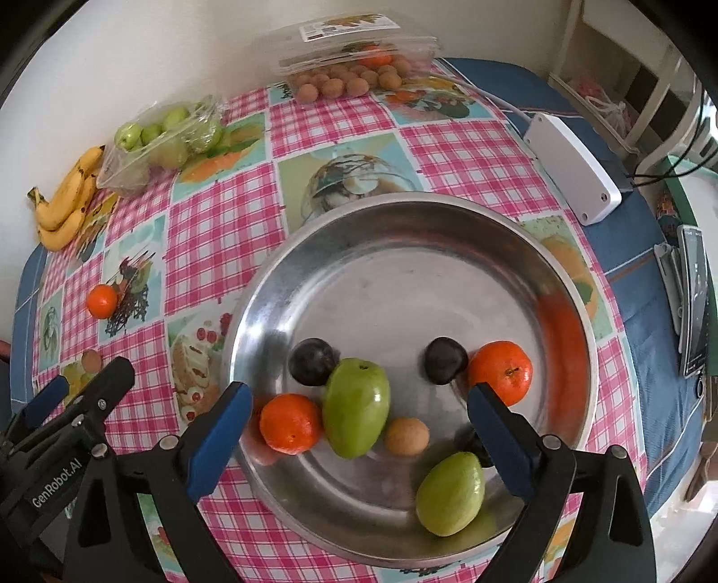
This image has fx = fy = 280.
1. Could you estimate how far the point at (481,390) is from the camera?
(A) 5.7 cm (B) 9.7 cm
B
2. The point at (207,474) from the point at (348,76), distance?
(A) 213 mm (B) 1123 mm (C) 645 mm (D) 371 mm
D
